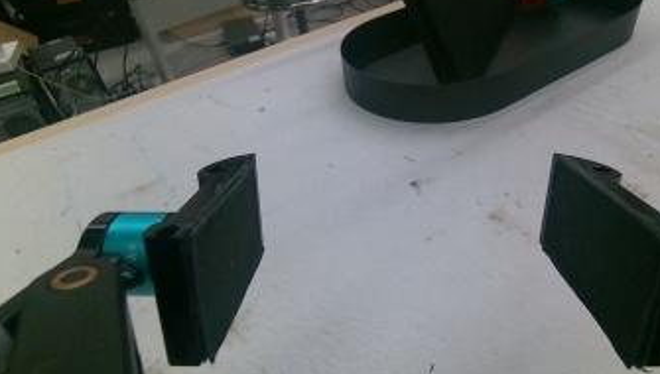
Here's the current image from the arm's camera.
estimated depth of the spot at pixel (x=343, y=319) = 19.1 cm
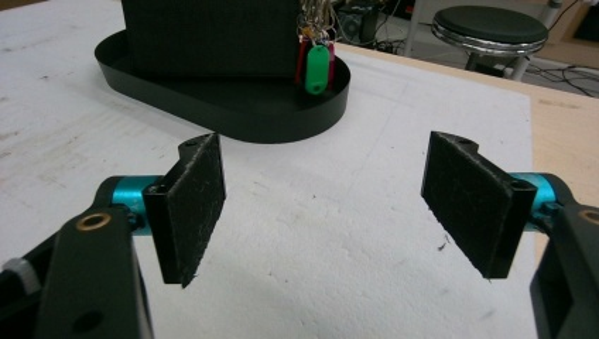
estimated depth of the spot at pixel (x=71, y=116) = 29.0 cm
